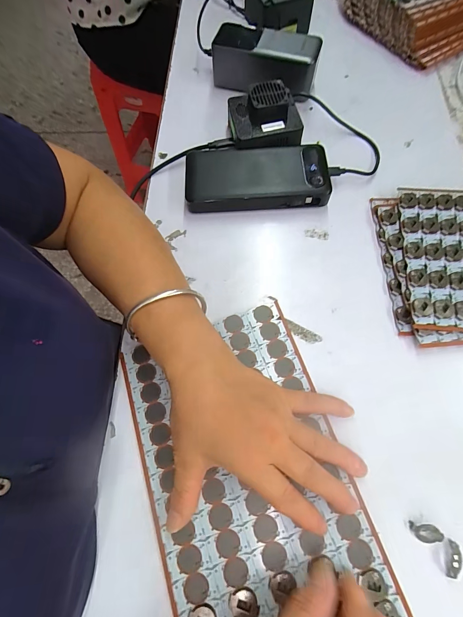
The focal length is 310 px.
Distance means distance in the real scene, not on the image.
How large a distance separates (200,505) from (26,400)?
0.503ft

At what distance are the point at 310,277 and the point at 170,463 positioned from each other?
0.711ft

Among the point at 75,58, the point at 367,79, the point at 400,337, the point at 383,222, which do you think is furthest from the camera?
the point at 75,58

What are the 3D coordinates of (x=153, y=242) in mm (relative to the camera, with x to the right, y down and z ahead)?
(-69, -58, 269)

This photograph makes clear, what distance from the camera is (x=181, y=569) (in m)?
0.227

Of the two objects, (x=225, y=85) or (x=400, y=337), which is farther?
(x=225, y=85)

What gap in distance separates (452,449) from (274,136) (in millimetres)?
356

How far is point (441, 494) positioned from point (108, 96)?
112.2 cm

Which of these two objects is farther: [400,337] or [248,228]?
[248,228]

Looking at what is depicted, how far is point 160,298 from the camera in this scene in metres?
0.246

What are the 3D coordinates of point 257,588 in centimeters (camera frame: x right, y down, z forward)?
(1.8, 20.2, 22.1)

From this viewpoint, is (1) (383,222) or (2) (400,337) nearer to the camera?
(2) (400,337)

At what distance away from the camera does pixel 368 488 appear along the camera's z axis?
24.6 cm

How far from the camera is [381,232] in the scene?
325 millimetres

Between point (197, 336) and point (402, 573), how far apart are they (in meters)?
0.230

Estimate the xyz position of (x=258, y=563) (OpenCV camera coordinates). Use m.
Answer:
(0.020, 0.189, 0.227)

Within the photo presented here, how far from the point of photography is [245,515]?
238 millimetres

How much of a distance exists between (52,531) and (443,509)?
276mm

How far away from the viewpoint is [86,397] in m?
0.212

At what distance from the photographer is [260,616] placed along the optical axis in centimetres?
21.4

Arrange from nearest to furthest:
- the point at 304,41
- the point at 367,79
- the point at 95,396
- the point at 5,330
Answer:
the point at 5,330 → the point at 95,396 → the point at 304,41 → the point at 367,79

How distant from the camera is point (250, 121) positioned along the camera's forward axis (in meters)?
0.359

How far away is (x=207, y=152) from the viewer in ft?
1.118
